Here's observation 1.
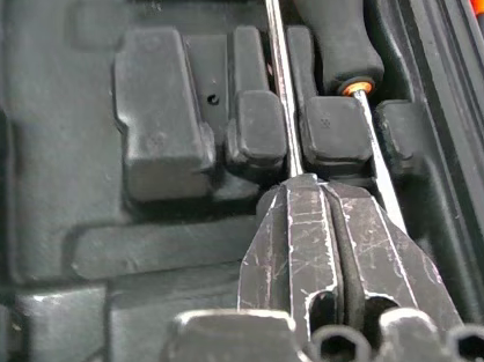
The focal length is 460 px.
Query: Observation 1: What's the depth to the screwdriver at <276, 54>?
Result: 12.5 cm
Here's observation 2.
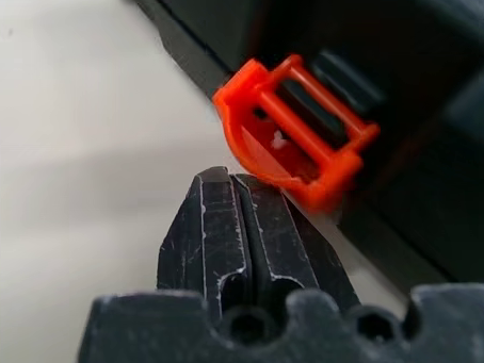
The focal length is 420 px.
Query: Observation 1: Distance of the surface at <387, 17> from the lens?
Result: 13.0 cm
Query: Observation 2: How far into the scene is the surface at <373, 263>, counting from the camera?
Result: 9.9 cm
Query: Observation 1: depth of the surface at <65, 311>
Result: 10.4 cm
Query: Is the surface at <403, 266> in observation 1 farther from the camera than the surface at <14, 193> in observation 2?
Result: no
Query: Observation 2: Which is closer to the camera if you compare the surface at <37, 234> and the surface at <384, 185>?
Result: the surface at <384, 185>
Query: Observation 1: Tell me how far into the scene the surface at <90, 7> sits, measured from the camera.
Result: 14.3 cm
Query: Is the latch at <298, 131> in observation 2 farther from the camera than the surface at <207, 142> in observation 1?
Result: no
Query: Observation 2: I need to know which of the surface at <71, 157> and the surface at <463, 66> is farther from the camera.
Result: the surface at <71, 157>
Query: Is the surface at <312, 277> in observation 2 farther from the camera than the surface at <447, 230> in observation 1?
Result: no
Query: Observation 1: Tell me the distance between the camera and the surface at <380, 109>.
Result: 12.2 cm
